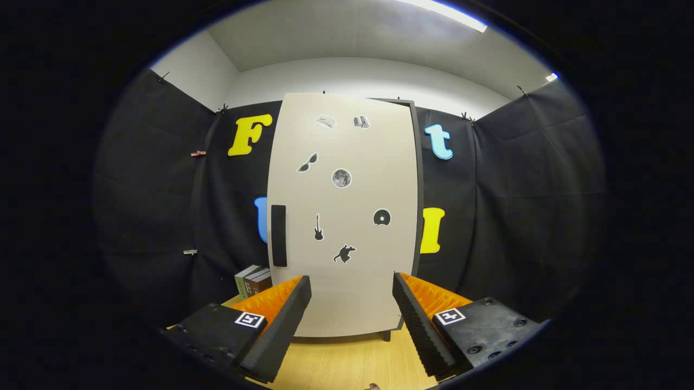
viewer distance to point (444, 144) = 99.2 cm
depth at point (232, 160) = 86.8 cm
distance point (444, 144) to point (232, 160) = 133.2 cm
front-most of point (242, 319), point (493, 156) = Point (242, 319)
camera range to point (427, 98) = 103.8 cm
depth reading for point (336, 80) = 100.4 cm
